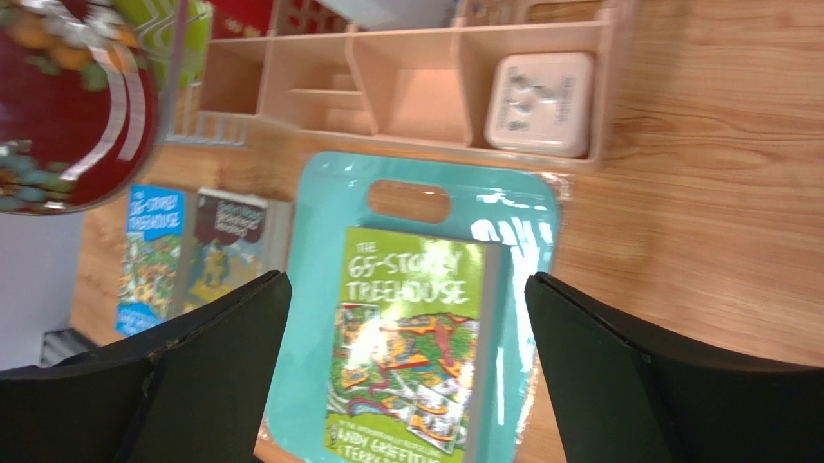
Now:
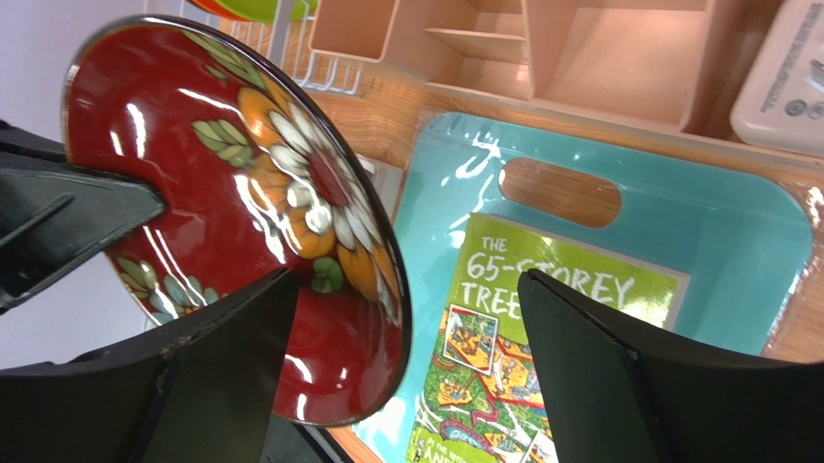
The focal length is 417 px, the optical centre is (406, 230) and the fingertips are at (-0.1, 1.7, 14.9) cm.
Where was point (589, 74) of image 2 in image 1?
[411, 115]
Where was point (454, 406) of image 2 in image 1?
[355, 385]
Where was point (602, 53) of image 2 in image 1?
[417, 100]
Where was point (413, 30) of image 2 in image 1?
[281, 91]
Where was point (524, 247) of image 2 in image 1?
[389, 245]
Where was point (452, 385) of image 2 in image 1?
[351, 369]
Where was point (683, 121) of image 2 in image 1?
[466, 139]
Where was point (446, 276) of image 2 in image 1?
[335, 281]
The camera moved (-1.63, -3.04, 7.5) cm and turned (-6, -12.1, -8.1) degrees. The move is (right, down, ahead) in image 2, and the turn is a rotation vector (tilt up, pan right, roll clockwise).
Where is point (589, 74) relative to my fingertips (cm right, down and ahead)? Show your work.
Same point in image 1: (411, 115)
Lens distortion: small
Without the rotation = (411, 115) rotated by (6, 12.1, 8.1) degrees = (523, 71)
Disparity in x = 523 - 589 = -66 px
Pixels from centre = 523 - 406 = 117 px
Depth = (focal length * move right - pixels from centre * move ahead) / disparity = (417 * (-1.63) - 117 * 7.5) / (-66) = (-679.71 - 877.5) / (-66) = -1557.21 / (-66) = 23.6 cm
Right of the camera ~ 10.5 cm
Down from the camera ~ -8.9 cm
Offset = (right, down, depth) - fingertips = (10.5, -8.9, 23.6) - (-0.1, 1.7, 14.9) = (10.6, -10.6, 8.7) cm
If I closed now, would that point be between the fingertips? no
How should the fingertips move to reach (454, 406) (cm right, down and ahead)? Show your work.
Same point in image 1: (355, 385)
Lens distortion: small
Without the rotation = (355, 385) rotated by (6, 12.1, 8.1) degrees = (426, 334)
Disparity in y = 334 - 406 = -72 px
Pixels from centre = 334 - 230 = 104 px
Depth = (focal length * move down - pixels from centre * move ahead) / disparity = (417 * (-3.04) - 104 * 7.5) / (-72) = (-1267.68 - 780) / (-72) = -2047.68 / (-72) = 28.4 cm
Right of the camera = (x - centre x) * depth / focal length = (454 - 406) * 28.4 / 417 = 3.3 cm
Down from the camera = (y - centre y) * depth / focal length = (406 - 230) * 28.4 / 417 = 12.0 cm
Offset = (right, down, depth) - fingertips = (3.3, 12.0, 28.4) - (-0.1, 1.7, 14.9) = (3.4, 10.3, 13.5) cm
If I closed now, would that point be between the fingertips? no
